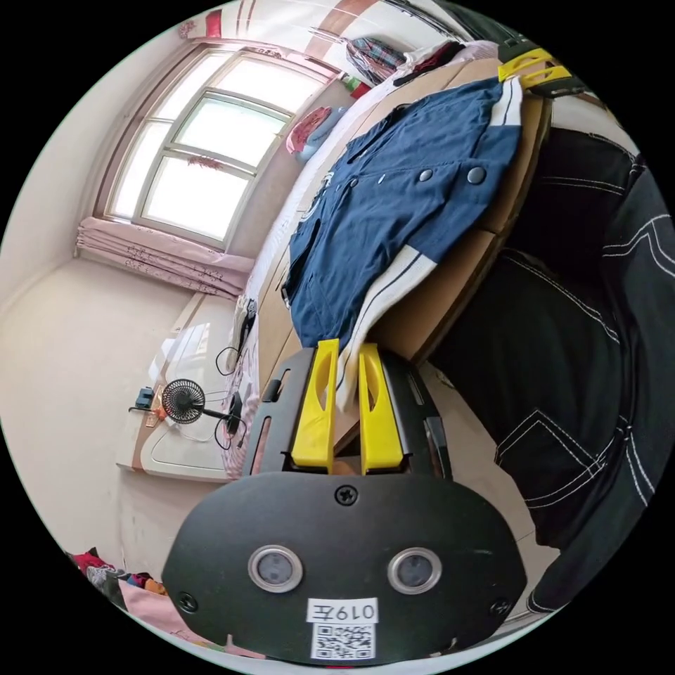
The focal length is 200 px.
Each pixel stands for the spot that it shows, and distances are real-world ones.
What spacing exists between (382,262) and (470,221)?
11.9 cm

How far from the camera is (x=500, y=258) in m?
0.160

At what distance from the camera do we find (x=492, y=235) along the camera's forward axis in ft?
0.479

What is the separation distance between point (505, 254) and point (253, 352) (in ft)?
3.392

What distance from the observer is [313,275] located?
17.53 inches

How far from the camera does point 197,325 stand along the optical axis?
6.378ft

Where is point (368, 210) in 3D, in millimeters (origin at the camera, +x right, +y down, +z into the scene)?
(51, -243, 315)

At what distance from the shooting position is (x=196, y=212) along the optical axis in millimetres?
2275

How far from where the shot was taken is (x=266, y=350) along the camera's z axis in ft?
2.308

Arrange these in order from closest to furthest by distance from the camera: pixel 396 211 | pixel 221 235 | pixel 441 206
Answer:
pixel 441 206 < pixel 396 211 < pixel 221 235

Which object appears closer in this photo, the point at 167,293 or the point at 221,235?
the point at 167,293

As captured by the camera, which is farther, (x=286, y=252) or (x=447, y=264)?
(x=286, y=252)

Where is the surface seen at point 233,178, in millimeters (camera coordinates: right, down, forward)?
(-1683, -2588, 2189)

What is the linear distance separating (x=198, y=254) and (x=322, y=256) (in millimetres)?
2925

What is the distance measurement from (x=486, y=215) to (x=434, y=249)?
2.99 inches

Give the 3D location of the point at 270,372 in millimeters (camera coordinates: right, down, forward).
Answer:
(-216, 90, 588)

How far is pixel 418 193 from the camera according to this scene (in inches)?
8.59

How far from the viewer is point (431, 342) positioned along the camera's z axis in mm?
205

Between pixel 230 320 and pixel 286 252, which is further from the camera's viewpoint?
pixel 230 320

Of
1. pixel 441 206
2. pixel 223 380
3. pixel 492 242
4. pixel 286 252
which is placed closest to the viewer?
pixel 492 242

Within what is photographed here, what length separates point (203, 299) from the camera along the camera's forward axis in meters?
2.426

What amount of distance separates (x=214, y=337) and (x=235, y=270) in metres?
1.242

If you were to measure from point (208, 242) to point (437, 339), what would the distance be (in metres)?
3.595
